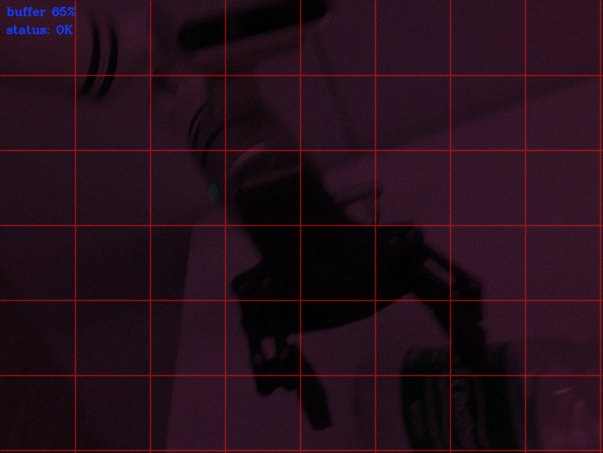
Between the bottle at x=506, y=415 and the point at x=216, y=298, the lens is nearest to the bottle at x=506, y=415.
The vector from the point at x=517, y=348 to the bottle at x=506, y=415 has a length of 3 cm.
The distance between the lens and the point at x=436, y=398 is 40 cm.
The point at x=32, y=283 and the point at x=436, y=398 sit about 61 cm from each other.
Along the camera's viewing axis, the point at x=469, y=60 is 83 cm out.
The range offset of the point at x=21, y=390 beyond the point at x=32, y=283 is 111 cm.
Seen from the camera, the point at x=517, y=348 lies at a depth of 41 cm.
